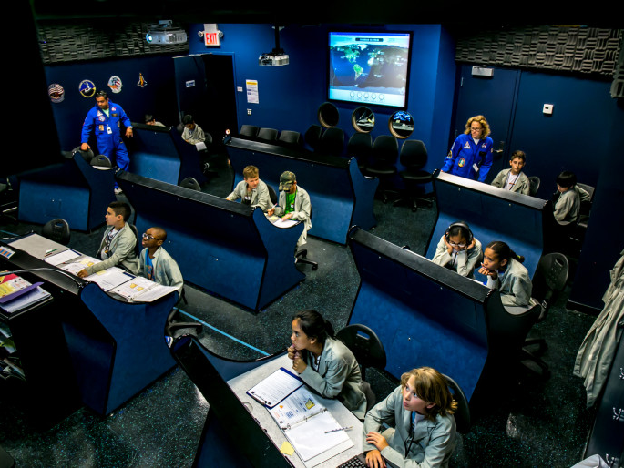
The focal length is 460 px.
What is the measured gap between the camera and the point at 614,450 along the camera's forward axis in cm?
281

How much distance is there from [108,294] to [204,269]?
1968mm

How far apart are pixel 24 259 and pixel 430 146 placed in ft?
21.2

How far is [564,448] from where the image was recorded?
12.1 ft

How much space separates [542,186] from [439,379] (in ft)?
20.1

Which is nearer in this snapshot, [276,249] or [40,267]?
[40,267]

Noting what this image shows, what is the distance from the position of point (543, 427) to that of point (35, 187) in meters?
7.84

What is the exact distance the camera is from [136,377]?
423 cm

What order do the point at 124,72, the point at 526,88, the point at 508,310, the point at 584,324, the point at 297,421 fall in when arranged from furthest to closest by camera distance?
the point at 124,72
the point at 526,88
the point at 584,324
the point at 508,310
the point at 297,421

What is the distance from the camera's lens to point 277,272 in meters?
5.56

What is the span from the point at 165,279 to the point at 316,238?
2963mm

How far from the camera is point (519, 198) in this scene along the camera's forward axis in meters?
4.86

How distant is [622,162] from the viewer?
15.1ft

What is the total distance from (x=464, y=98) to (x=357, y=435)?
689 centimetres

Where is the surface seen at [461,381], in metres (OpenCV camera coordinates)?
(1.25, 1.24, 3.87)

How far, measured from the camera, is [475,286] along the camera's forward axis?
3485 mm

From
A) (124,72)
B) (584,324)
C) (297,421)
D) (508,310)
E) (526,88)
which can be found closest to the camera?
(297,421)

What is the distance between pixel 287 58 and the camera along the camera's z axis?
708 cm

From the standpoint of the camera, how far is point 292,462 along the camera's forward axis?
2668 mm

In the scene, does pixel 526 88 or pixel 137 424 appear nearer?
pixel 137 424

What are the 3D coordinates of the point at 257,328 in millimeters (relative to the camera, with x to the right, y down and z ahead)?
(-607, 1049, 5166)

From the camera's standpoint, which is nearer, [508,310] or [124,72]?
[508,310]

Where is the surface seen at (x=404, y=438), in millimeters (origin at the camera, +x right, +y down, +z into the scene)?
(571, 1270, 2880)
